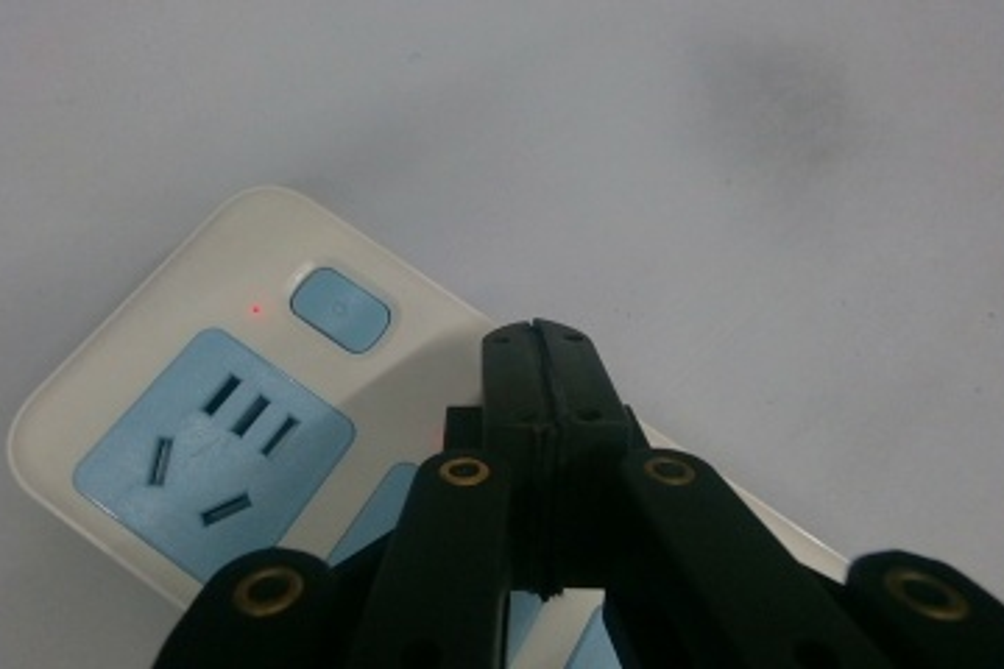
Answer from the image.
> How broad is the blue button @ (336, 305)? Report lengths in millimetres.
10mm
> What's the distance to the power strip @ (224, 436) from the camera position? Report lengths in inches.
4.0in
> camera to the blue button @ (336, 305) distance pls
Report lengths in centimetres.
11.3cm
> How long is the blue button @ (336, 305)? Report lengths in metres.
0.017m
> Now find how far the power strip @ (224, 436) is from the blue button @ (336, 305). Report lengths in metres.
0.030m
